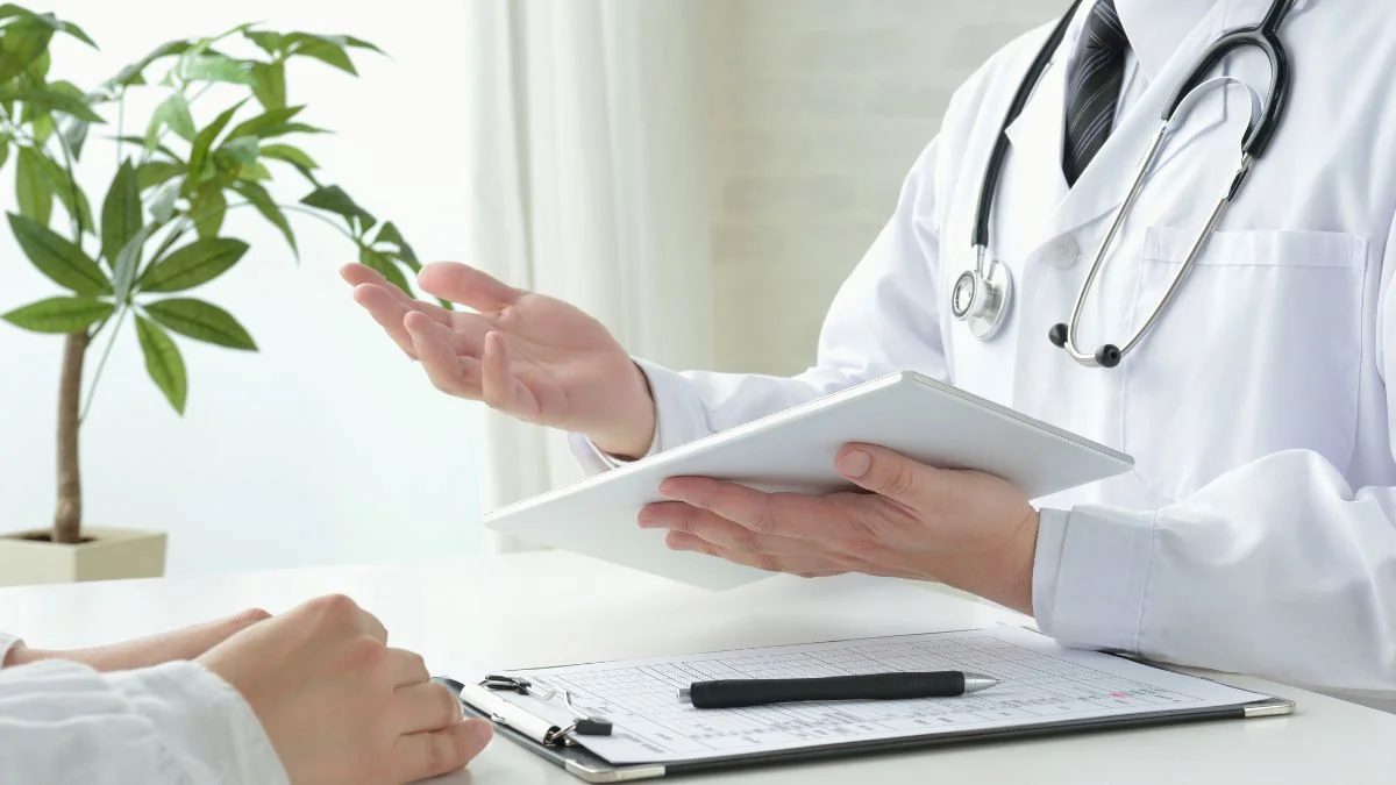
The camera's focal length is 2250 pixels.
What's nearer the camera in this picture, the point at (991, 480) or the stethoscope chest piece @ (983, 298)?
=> The point at (991, 480) is closest.
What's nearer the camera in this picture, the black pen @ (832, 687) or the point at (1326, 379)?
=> The black pen @ (832, 687) is closest.
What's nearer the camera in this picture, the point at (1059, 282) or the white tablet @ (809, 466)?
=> The white tablet @ (809, 466) is closest.
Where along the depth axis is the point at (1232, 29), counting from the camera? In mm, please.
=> Roughly 1227mm from the viewpoint.
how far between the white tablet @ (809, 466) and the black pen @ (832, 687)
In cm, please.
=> I'd say 12.3cm.
